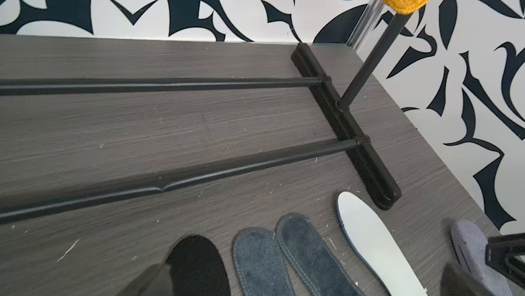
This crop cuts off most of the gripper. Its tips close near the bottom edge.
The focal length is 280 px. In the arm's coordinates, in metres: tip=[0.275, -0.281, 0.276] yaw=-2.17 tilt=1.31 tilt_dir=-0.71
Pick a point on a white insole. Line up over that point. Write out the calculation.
White insole: at (370, 238)
Spot straight below the gripper: below the image
Error right in the image: about 0.218 m
Error up in the image: about 0.165 m
Image right, in the arm's axes = (cos(yaw), sin(yaw)) = (cos(-2.17), sin(-2.17)) = (-0.564, -0.826)
Image up, in the arm's axes = (-sin(yaw), cos(yaw)) = (0.826, -0.564)
Move = error right * image right + error up * image up = 0.218 * (-0.564, -0.826) + 0.165 * (0.826, -0.564) = (0.013, -0.273) m
New position = tip + move = (0.275, -0.281) + (0.013, -0.273) = (0.288, -0.554) m
Length of the move = sqrt(0.013^2 + (-0.273)^2) = 0.273 m
Lined up to begin with (within 0.02 m)? 0.273 >= 0.02, so no
